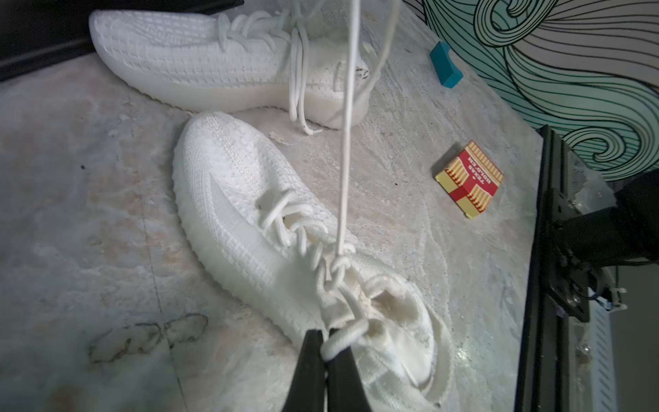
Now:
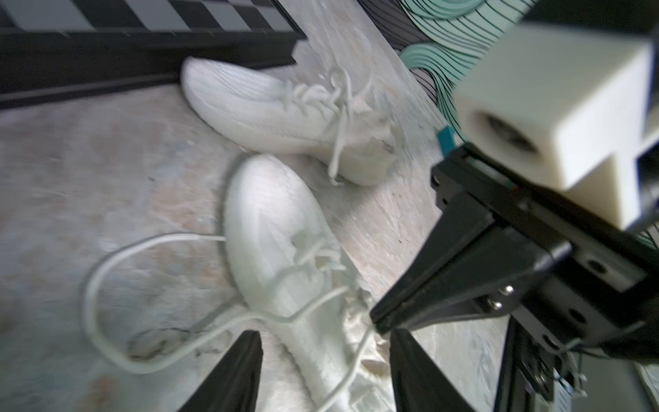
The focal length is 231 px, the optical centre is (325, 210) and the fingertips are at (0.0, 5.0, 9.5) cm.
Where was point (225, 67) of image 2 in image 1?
[142, 14]
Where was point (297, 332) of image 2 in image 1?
[276, 302]
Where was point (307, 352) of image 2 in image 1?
[290, 322]
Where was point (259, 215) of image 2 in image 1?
[210, 182]
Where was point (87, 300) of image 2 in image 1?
[27, 313]
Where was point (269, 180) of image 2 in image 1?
[217, 139]
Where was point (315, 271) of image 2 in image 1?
[286, 232]
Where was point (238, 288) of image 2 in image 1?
[205, 268]
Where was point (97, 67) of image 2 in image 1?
out of view
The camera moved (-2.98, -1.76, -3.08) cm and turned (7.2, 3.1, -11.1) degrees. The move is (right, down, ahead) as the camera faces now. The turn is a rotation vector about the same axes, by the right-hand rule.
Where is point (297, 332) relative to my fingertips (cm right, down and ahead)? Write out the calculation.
In image 1: (276, 302)
Lens distortion: small
Corrected for the turn = (276, 302) rotated by (-7.2, -3.1, 11.1) degrees = (238, 326)
Shift in x = 238 - 297 = -59 px
Pixels from centre = 238 - 325 = -87 px
Depth = (focal length · move right - pixels from centre · move ahead) / shift = (231 · (-2.98) - (-87) · (-3.08)) / (-59) = (-688.38 - 267.96) / (-59) = -956.34 / (-59) = 16.2 cm
Right of the camera ≈ -1.9 cm
Down from the camera ≈ 8.0 cm
Offset = (right, down, depth) - fingertips = (-1.9, 8.0, 16.2) - (0.0, 5.0, 9.5) = (-1.9, 3.0, 6.7) cm
Between the fingers? no
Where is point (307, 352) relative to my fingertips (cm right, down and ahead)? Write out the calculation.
In image 1: (290, 322)
Lens distortion: small
Corrected for the turn = (290, 322) rotated by (-7.2, -3.1, 11.1) degrees = (248, 351)
Shift in x = 248 - 307 = -59 px
Pixels from centre = 248 - 325 = -77 px
Depth = (focal length · move right - pixels from centre · move ahead) / shift = (231 · (-2.98) - (-77) · (-3.08)) / (-59) = (-688.38 - 237.16) / (-59) = -925.54 / (-59) = 15.7 cm
Right of the camera ≈ -1.2 cm
Down from the camera ≈ 9.1 cm
Offset = (right, down, depth) - fingertips = (-1.2, 9.1, 15.7) - (0.0, 5.0, 9.5) = (-1.2, 4.1, 6.2) cm
Between the fingers? no
